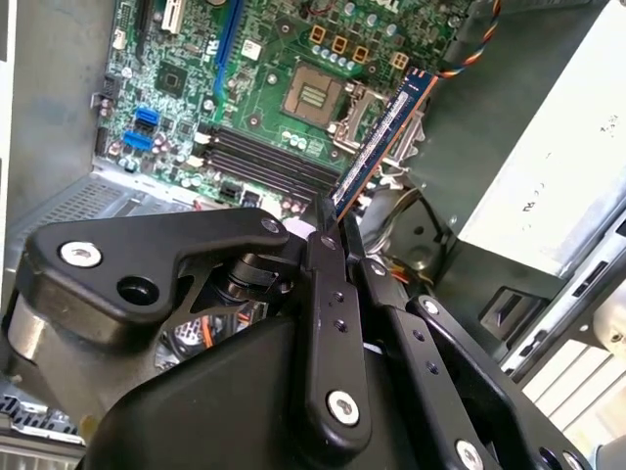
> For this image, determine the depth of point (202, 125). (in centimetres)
31.0
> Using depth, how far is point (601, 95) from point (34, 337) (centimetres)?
24.6
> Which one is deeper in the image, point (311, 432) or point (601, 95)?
point (601, 95)
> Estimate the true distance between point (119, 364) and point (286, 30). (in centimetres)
29.3
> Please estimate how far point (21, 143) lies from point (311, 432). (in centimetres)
26.3
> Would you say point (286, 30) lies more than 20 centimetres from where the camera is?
yes
